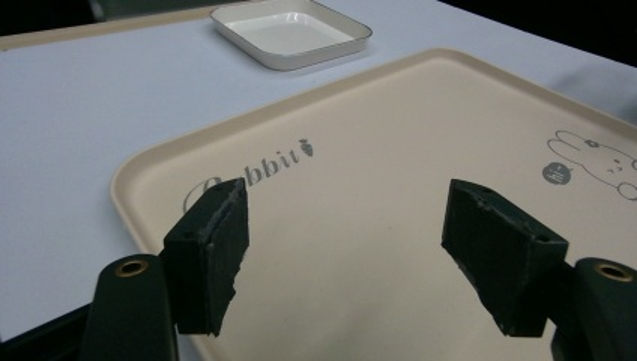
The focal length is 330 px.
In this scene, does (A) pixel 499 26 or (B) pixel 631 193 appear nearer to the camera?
(B) pixel 631 193

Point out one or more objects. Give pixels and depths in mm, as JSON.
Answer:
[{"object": "dish", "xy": [290, 30], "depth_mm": 419}, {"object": "tray", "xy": [391, 158], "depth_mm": 252}]

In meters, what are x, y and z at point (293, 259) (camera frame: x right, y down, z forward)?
(-0.014, 0.044, 0.182)

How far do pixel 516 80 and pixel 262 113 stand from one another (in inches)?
10.94

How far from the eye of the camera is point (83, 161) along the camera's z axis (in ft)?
0.74

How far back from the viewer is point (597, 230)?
21.5 cm

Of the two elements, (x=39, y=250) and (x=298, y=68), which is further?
(x=298, y=68)

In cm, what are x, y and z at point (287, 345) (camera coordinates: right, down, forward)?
(-1.4, 7.6, 14.9)

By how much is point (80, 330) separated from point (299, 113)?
0.24m

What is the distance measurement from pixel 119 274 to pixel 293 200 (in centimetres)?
15.0

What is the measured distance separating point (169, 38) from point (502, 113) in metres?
0.37

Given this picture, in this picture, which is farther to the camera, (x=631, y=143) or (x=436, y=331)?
(x=631, y=143)

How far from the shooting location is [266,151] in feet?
0.80

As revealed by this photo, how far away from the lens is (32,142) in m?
0.23

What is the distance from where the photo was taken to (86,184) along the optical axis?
212mm

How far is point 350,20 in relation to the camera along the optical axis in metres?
0.41

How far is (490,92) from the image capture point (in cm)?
34.3

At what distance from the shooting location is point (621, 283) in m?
0.06
